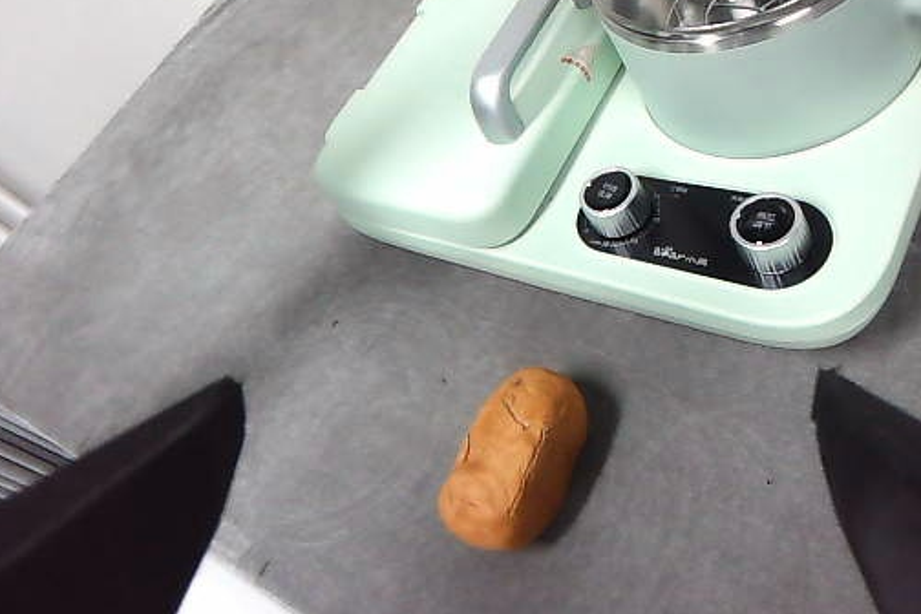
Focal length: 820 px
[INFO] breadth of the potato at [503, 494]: 55 mm
